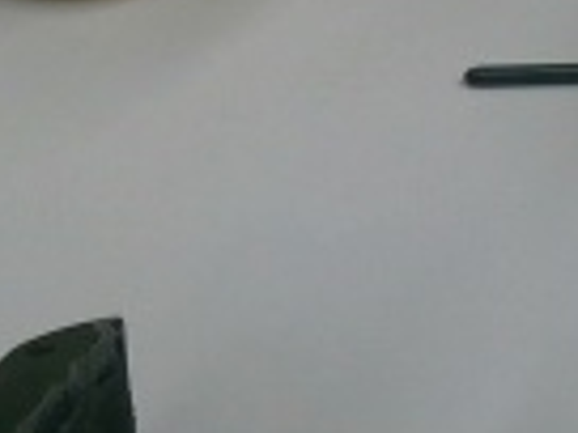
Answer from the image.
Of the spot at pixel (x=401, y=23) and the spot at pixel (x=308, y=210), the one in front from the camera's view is the spot at pixel (x=308, y=210).
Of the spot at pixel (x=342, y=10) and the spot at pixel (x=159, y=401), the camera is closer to the spot at pixel (x=159, y=401).
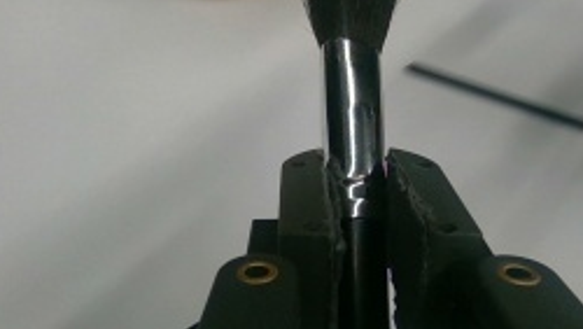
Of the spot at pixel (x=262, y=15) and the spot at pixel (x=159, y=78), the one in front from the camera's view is the spot at pixel (x=159, y=78).
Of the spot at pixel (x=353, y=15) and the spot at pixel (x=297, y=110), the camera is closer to the spot at pixel (x=353, y=15).
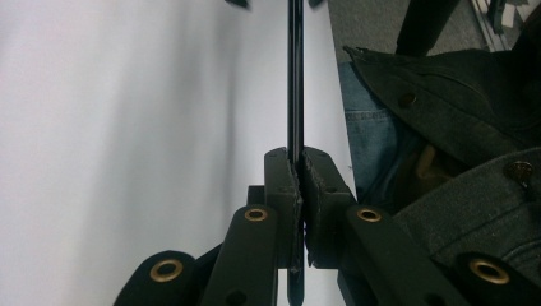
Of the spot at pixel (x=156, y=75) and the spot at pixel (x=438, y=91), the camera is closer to the spot at pixel (x=156, y=75).
